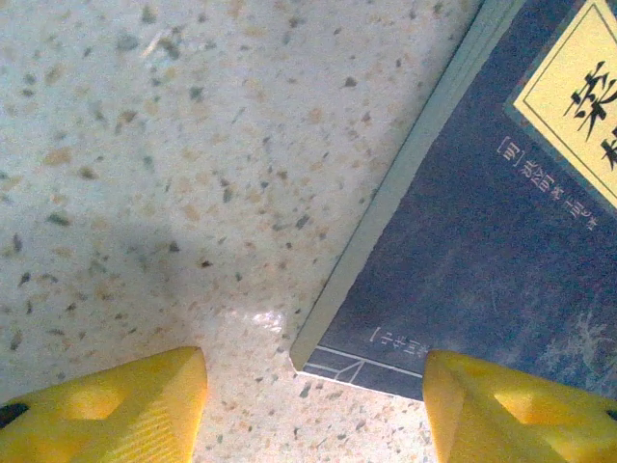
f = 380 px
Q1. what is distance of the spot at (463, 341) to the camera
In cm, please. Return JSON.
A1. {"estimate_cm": 12.0}

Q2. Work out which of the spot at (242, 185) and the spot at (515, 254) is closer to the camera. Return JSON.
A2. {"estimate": "spot at (242, 185)"}

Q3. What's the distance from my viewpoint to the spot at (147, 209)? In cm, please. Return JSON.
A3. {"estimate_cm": 8.0}

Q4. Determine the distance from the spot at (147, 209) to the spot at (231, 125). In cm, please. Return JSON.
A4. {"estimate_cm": 2.5}

